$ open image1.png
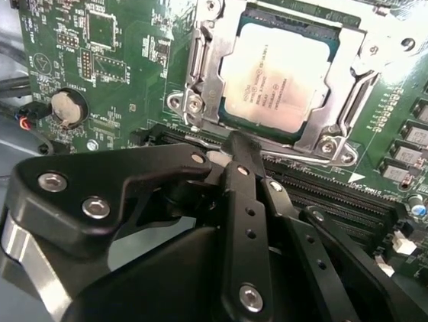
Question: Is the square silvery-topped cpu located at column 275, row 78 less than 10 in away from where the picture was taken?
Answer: yes

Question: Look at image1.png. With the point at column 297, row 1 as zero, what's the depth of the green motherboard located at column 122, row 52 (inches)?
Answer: By about 1.5 in.

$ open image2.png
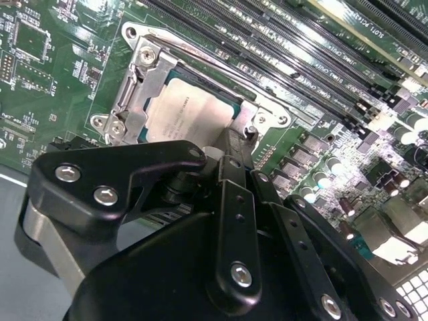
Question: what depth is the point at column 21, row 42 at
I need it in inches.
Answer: It's about 5.5 in away.

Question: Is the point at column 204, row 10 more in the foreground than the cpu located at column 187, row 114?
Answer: yes

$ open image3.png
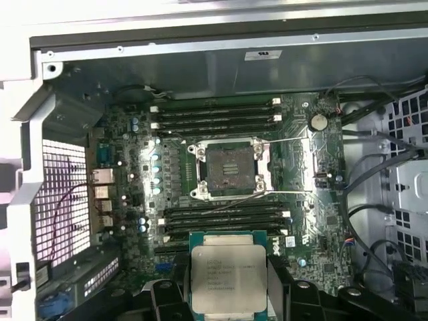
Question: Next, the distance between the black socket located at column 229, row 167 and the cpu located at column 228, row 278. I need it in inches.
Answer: They're about 7.5 in apart.

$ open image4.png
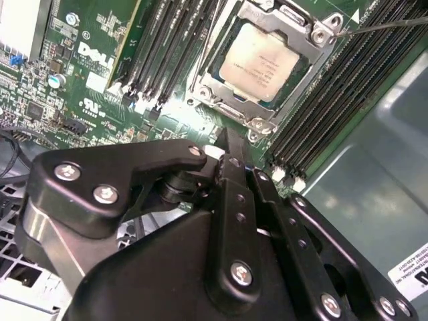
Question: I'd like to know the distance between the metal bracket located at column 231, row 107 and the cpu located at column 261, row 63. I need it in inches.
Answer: Around 1.5 in, point to point.

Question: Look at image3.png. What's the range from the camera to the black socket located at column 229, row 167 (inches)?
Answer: Around 13.0 in.

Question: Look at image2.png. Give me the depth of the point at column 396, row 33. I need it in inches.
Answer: Approximately 5.1 in.

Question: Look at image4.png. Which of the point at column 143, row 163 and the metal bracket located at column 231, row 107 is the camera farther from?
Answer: That would be the metal bracket located at column 231, row 107.

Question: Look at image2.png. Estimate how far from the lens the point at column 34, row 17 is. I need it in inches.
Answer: 5.3 in.

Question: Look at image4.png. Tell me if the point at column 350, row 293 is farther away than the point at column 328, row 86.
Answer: no

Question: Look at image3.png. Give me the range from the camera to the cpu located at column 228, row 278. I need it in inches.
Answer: I'd say 5.9 in.

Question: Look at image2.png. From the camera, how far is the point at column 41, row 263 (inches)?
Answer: Depth: 3.1 in.

